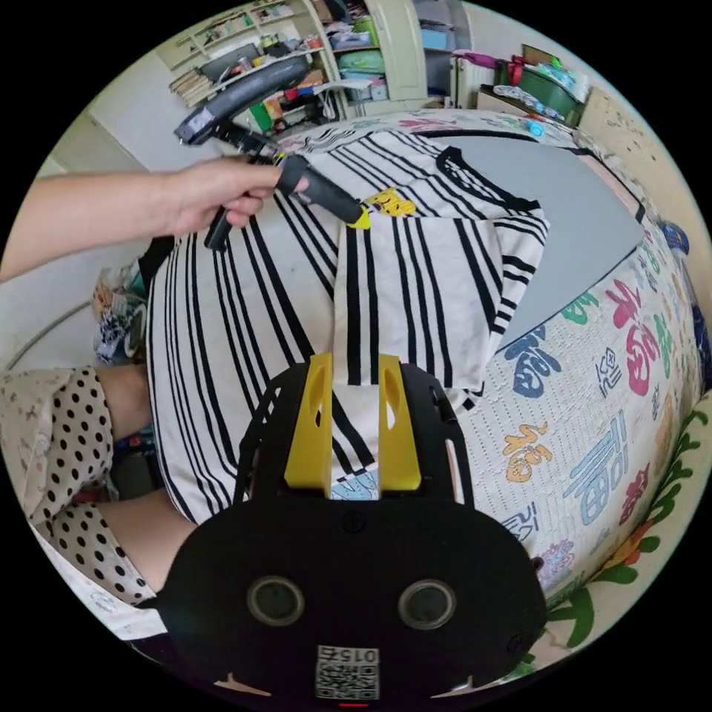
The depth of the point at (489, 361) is 24.9 cm.
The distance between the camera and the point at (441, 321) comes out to 25.7 cm.
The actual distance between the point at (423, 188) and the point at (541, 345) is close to 34.4 cm.
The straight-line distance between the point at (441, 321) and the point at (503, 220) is 22.1 cm.
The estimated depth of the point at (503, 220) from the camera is 24.5 cm.
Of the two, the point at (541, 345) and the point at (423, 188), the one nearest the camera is the point at (541, 345).
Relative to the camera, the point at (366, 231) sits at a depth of 29.2 cm.
